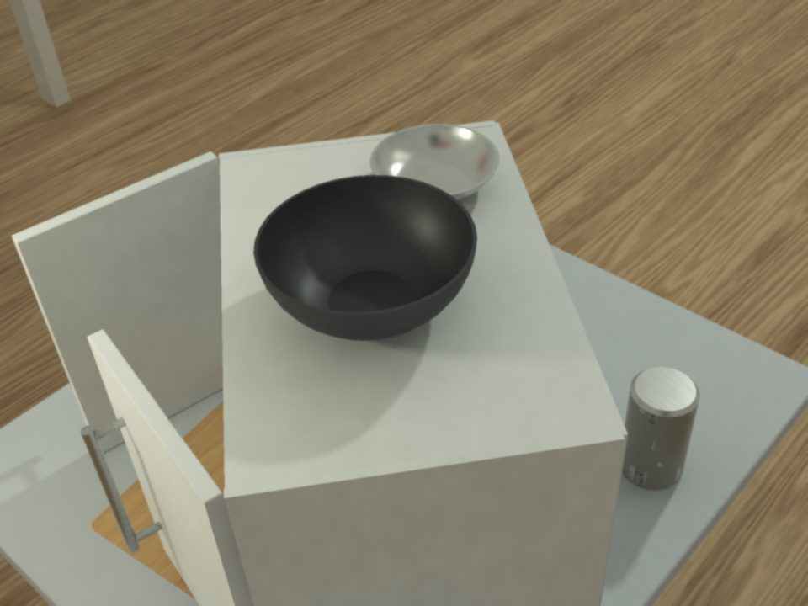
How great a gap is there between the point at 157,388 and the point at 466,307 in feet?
1.461

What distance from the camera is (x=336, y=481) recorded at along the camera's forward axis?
2.211 ft

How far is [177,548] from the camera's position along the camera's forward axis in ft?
2.951

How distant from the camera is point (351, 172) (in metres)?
0.947

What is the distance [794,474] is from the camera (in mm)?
1765

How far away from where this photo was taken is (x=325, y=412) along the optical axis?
28.39 inches

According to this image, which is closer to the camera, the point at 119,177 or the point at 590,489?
the point at 590,489

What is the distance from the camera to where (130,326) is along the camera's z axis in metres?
1.023

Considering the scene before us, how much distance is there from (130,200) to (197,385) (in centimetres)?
26.8

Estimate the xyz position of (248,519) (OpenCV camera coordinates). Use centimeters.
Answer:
(-10.8, 15.0, 68.7)

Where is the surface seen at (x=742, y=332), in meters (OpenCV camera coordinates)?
(0.696, 0.060, 2.037)

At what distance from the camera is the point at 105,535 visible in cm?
101.1

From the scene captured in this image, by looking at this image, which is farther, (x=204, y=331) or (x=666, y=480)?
(x=204, y=331)

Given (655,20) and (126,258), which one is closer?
(126,258)

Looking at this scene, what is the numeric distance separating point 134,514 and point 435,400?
1.491 ft

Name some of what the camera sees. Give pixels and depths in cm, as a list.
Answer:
- bowl (366, 255): 84.0 cm

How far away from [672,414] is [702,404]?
7.19 inches

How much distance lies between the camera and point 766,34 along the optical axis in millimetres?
2971
